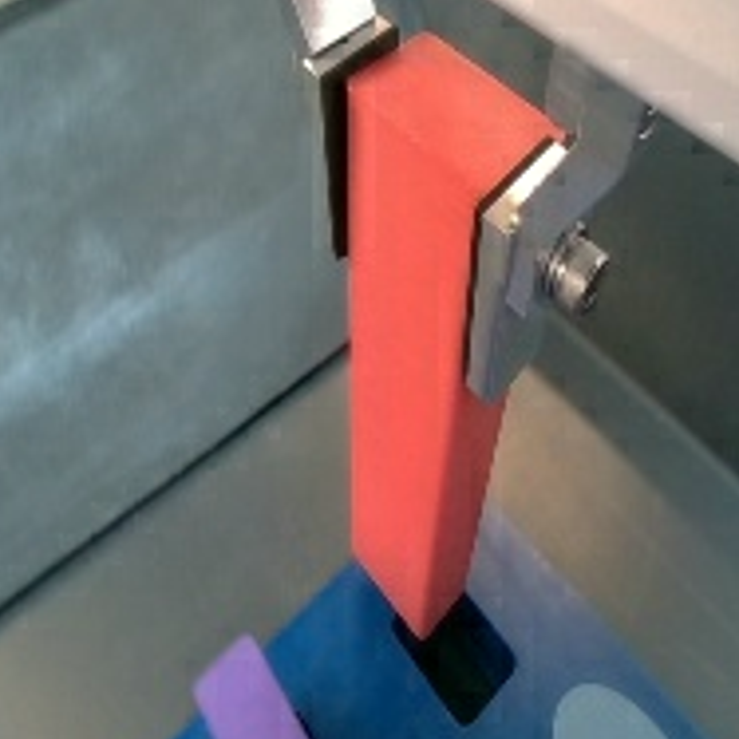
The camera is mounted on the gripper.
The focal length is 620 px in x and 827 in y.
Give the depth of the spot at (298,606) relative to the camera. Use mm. 302 millimetres
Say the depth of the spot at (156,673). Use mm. 295 millimetres
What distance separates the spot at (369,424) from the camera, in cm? 18.2 centimetres
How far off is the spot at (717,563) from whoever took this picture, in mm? 279 millimetres
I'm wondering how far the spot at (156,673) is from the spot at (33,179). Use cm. 21.0 centimetres
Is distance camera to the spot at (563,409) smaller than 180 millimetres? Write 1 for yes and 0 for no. 0
